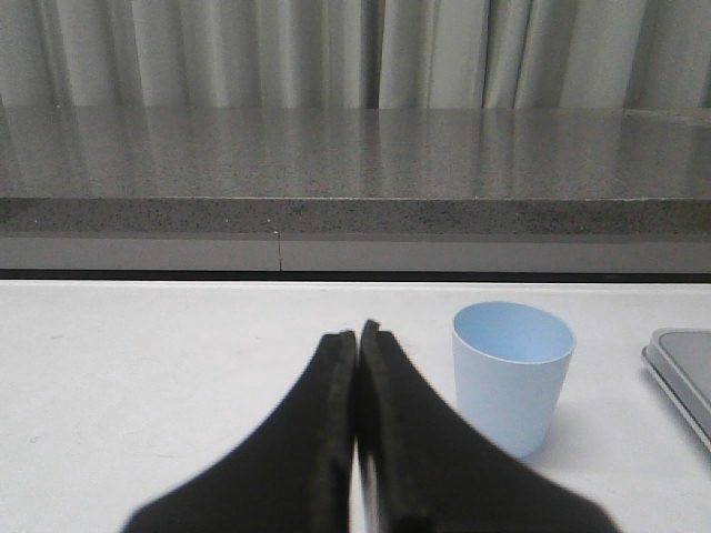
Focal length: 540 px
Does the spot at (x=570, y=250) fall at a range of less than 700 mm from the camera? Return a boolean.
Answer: true
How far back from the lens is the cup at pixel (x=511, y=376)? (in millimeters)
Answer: The camera is 322 mm from the cup at pixel (x=511, y=376).
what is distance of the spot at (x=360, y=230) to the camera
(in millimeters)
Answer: Approximately 564 mm.
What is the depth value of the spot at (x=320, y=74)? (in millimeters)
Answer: Approximately 1139 mm.
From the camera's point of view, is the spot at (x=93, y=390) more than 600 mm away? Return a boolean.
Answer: false
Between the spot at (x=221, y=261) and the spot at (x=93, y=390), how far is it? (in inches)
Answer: It comes to 8.0 in.
